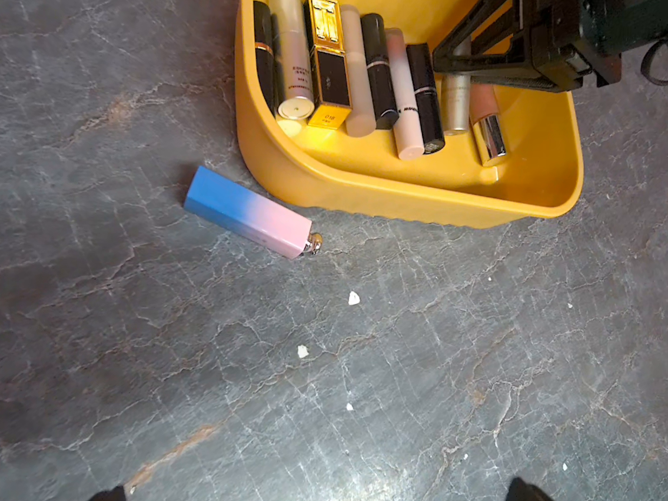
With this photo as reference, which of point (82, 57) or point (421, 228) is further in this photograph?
point (421, 228)

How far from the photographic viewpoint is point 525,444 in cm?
29.6

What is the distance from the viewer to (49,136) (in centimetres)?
20.1

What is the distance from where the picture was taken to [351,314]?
0.837ft

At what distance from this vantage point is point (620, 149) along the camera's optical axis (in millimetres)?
465

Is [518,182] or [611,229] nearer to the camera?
[518,182]

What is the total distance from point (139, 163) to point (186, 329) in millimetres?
90

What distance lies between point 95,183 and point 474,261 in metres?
0.263

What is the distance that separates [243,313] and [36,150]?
0.129m

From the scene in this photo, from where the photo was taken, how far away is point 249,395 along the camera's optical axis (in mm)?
213

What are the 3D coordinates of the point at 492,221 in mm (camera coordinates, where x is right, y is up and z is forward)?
(111, 18, 289)

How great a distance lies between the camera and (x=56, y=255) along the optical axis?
18.8cm

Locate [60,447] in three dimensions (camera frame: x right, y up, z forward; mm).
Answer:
(-125, -84, 169)

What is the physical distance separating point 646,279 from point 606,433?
173 mm

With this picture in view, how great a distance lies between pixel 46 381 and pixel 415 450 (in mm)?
211

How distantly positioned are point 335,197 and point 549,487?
26.6 cm

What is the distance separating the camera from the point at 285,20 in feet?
0.853

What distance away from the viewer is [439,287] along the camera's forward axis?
29.5cm

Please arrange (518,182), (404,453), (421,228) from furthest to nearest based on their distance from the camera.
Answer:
(518,182) > (421,228) > (404,453)

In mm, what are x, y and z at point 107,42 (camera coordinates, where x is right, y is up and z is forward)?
(-129, 109, 228)

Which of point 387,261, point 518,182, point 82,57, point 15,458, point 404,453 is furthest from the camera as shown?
point 518,182

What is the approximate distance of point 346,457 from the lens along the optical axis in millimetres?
229

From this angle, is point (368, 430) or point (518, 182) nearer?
point (368, 430)
